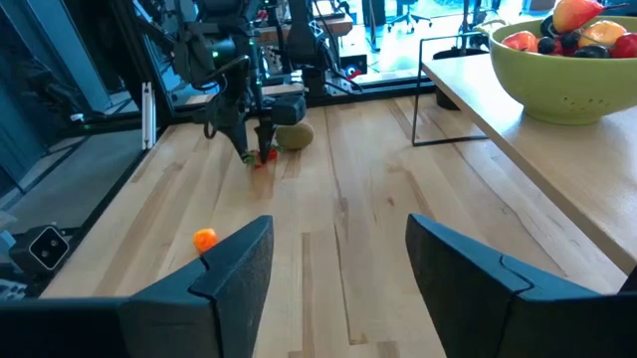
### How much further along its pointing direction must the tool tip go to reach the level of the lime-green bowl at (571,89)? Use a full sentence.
Counting only the direction the gripper points, the lime-green bowl at (571,89) is ahead of the jaw tips by 159 millimeters.

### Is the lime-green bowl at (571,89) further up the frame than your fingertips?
Yes.

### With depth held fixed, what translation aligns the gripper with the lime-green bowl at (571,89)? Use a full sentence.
For a straight-on approach to the lime-green bowl at (571,89), shift the end effector 184 millimeters right and 33 millimeters up.

